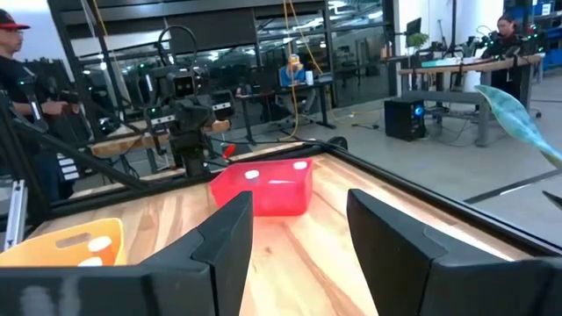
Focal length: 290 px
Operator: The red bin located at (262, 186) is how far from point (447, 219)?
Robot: 29 cm
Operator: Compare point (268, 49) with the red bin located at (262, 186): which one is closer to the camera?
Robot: the red bin located at (262, 186)
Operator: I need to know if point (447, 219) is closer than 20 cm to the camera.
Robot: no
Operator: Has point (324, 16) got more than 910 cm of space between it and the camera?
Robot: no
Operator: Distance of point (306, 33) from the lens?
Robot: 498 cm
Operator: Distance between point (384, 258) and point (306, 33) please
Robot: 536 cm
